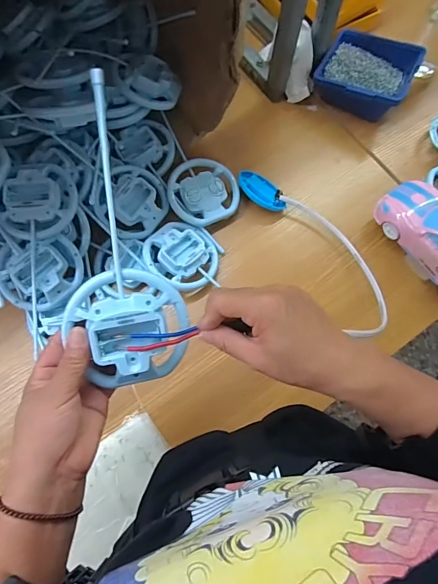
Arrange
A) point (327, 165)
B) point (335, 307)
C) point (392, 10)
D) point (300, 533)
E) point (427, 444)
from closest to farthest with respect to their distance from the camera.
point (300, 533), point (427, 444), point (335, 307), point (327, 165), point (392, 10)

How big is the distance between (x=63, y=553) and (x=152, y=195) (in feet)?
1.378

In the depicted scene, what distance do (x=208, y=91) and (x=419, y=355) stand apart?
41.51 inches

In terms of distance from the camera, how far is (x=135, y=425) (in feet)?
1.618

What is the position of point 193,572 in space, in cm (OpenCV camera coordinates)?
(-1.1, 11.8, 16.2)

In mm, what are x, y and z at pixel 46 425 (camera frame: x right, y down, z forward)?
(-127, 98, 283)

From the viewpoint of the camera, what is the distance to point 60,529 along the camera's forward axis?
284 mm

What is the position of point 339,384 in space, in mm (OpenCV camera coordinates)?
(85, 66, 274)

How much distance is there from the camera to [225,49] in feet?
1.580

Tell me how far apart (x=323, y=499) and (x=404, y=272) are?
1.485 feet

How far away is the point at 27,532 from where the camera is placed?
0.874 feet

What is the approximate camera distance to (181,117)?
1.895ft

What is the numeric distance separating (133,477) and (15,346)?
0.249 m

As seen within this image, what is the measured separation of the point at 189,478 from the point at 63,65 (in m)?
0.523

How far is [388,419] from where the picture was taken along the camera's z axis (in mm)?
273

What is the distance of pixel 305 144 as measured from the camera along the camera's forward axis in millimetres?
645

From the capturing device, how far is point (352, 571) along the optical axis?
149mm

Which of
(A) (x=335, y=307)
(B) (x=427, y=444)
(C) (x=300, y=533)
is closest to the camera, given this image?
(C) (x=300, y=533)

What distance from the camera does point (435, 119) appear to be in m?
0.595

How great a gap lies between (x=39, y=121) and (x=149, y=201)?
0.169 meters

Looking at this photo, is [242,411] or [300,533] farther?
[242,411]

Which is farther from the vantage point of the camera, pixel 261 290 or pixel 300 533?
pixel 261 290
